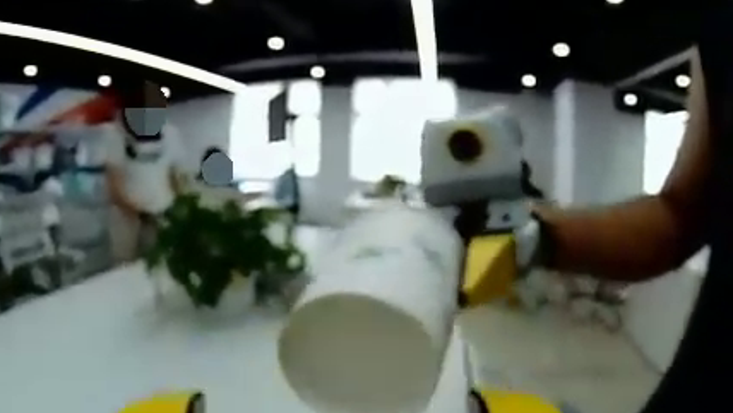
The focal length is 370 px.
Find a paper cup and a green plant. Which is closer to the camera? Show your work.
Paper cup: at (367, 331), depth ~ 11.0 cm
Green plant: at (208, 245), depth ~ 75.6 cm
Depths: 11.0 < 75.6
Answer: paper cup
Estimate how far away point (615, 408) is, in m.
1.39
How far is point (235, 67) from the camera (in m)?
5.03
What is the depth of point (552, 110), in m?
4.46
